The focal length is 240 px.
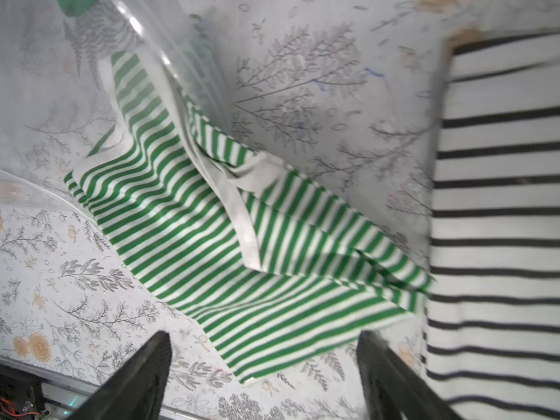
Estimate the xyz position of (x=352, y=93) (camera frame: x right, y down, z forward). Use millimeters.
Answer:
(51, -78, 173)

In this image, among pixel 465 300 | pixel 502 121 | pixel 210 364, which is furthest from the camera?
pixel 210 364

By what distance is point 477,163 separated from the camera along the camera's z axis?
15.8cm

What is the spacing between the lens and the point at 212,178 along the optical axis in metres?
0.164

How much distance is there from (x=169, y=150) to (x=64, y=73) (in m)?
0.159

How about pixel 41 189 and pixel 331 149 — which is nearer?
pixel 331 149

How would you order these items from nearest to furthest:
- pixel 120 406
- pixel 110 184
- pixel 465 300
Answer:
pixel 120 406 < pixel 465 300 < pixel 110 184

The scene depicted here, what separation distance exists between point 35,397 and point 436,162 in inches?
21.12

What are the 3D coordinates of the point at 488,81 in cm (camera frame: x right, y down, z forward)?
(12.1, -7.1, 14.7)

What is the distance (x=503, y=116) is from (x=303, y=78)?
0.410ft

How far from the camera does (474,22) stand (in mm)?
154

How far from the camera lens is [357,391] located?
20.7cm

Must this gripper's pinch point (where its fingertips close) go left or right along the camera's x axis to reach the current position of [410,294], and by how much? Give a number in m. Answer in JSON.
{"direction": "right", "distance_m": 0.093}

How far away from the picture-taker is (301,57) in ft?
0.576

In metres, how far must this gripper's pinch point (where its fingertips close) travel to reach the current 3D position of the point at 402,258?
0.108

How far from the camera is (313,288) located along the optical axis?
0.184 metres

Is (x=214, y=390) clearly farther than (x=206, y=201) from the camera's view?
Yes

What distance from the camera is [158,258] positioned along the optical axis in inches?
7.51

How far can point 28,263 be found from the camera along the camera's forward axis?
0.276 m

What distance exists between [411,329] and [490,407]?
0.223 feet

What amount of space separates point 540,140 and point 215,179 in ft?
0.669

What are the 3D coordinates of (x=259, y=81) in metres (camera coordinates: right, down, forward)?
(-0.017, -0.094, 0.184)

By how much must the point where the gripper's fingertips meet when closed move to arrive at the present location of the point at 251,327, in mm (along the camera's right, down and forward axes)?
(-19, 46, 112)

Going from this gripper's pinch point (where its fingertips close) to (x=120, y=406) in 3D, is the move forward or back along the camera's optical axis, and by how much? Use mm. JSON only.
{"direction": "back", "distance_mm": 34}

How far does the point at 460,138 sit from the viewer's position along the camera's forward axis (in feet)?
0.509

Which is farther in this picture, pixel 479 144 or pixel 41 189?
pixel 41 189

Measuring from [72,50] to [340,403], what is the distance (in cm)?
39.9
